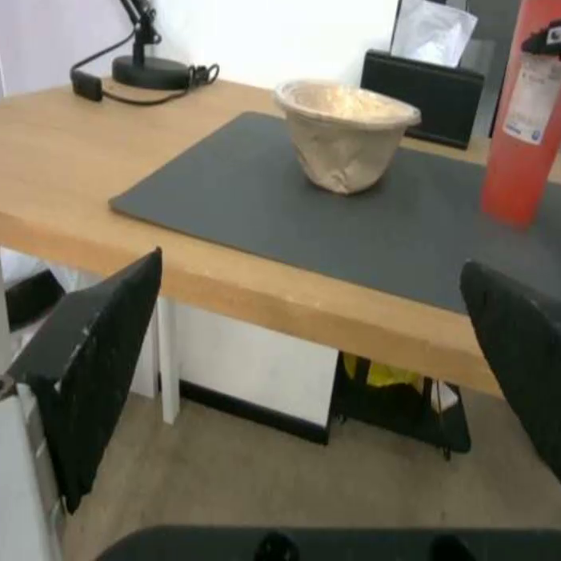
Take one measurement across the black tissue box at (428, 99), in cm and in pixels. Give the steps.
Real span ~ 19.7 cm
Opposite edges: (361, 84), (476, 111)
Span in pixels = sqrt((476 - 361)**2 + (111 - 84)**2) = 118 px
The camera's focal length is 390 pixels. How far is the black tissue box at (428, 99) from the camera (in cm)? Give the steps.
Distance = focal length * real span / span in pixels = 390 * 19.7 / 118 = 65.1 cm
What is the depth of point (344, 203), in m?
0.388
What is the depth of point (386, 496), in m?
1.111
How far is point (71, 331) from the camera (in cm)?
8.7
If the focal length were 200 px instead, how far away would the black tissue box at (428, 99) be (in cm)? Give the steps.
Distance = focal length * real span / span in pixels = 200 * 19.7 / 118 = 33.4 cm
